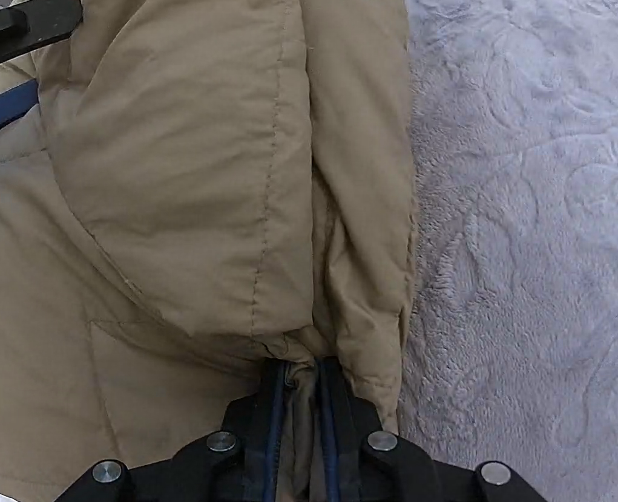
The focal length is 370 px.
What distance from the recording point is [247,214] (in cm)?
9.4

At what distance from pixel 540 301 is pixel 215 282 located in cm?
10.4

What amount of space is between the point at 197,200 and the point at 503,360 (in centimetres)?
10.7

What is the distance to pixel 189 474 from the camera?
0.201ft

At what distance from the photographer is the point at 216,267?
3.71 inches

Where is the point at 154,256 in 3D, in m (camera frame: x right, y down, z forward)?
(-0.043, 0.001, 0.097)

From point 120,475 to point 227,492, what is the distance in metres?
0.02

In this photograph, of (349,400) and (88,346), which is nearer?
(349,400)

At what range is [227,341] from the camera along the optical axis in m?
0.10

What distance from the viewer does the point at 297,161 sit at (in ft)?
0.31

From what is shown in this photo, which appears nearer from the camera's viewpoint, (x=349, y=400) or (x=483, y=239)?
(x=349, y=400)

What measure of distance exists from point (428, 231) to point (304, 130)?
0.06 m

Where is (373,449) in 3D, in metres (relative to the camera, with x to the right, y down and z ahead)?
(0.014, 0.041, 0.069)

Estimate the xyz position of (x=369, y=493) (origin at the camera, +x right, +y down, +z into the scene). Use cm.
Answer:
(1.2, 4.8, 6.3)

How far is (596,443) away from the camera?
8.7cm

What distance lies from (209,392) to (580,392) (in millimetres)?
126

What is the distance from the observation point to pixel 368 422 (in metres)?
0.08

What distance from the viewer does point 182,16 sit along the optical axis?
3.80 inches

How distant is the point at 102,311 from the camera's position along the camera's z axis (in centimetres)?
11.5

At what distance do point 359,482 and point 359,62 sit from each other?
110mm
